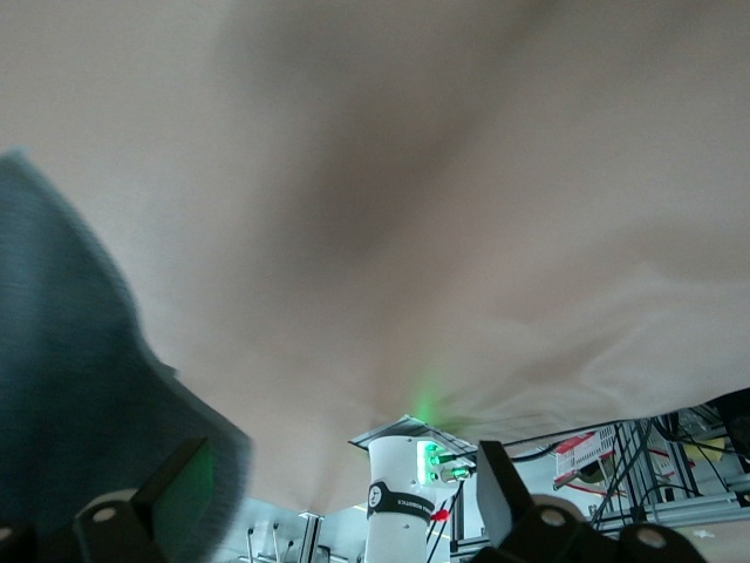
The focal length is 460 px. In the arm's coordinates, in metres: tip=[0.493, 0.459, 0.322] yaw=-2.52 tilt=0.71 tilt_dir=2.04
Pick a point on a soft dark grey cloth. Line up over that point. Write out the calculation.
Soft dark grey cloth: pixel (95, 411)
Going straight down, the gripper lands at: (409, 81)
Error right in the picture ≈ -0.121 m
Error up in the picture ≈ -0.029 m
Picture right, in the arm's axes = (cos(yaw), sin(yaw)) = (cos(-2.52), sin(-2.52)) = (-0.813, -0.582)
Picture up, in the arm's axes = (-sin(yaw), cos(yaw)) = (0.582, -0.813)
Move = error right × picture right + error up × picture up = -0.121 × (-0.813, -0.582) + (-0.029) × (0.582, -0.813) = (0.081, 0.094) m
New position = tip + move = (0.493, 0.459) + (0.081, 0.094) = (0.574, 0.553) m
Distance to move = √(0.081² + 0.094²) = 0.124 m
Lined up to begin with (within 0.02 m)? 0.124 ≥ 0.02, so no
